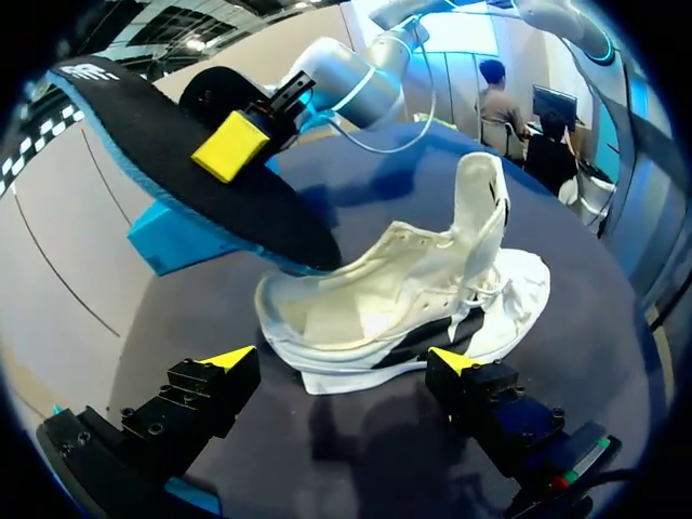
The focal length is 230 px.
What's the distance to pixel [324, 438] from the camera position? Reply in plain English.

Relative to the camera, pixel [324, 438] sits at a depth of 6.6 in.

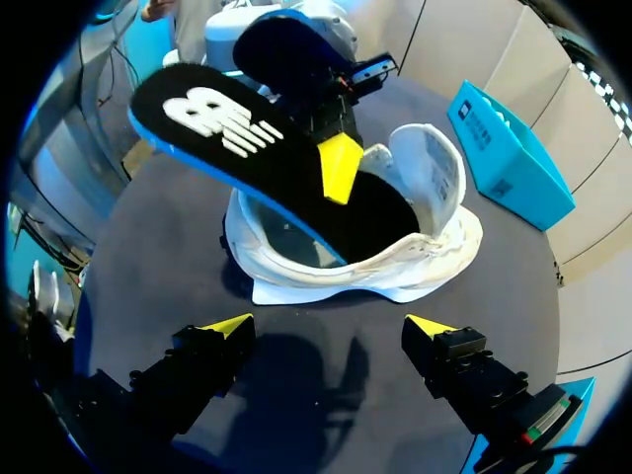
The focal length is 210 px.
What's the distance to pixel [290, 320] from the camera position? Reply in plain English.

Relative to the camera, pixel [290, 320] sits at a depth of 7.6 in.

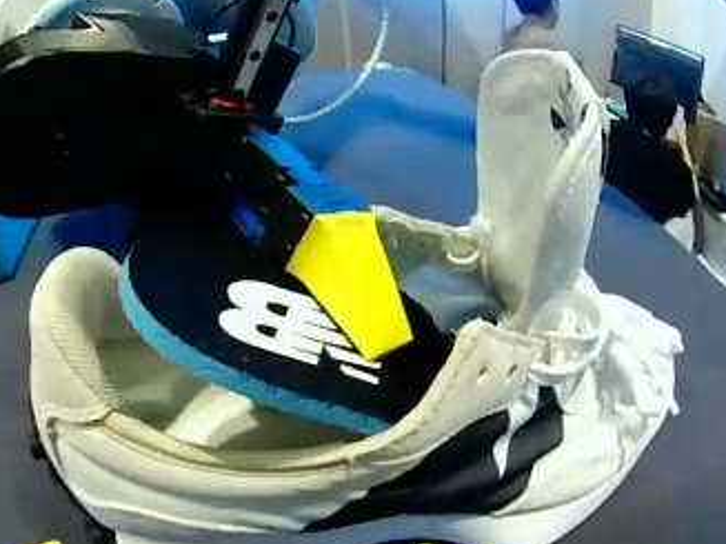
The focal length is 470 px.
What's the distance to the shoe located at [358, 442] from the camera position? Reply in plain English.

Relative to the camera, the shoe located at [358, 442] sits at a depth of 4.4 in.

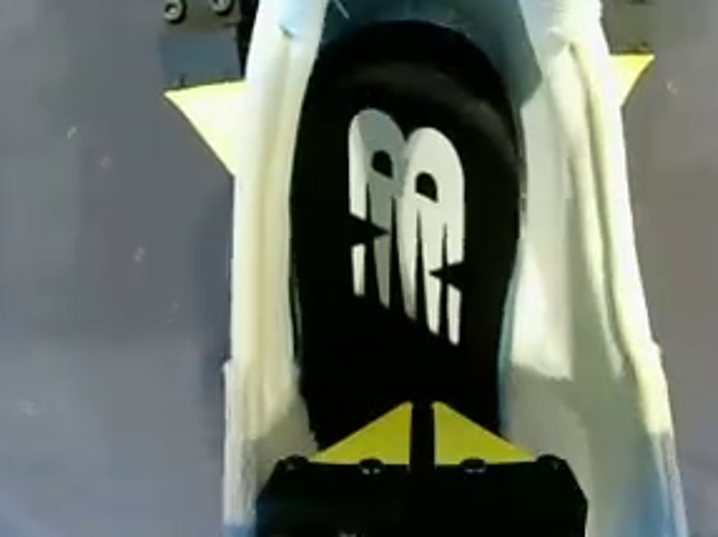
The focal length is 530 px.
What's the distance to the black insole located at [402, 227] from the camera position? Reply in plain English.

Relative to the camera, the black insole located at [402, 227] sits at a depth of 4.2 in.

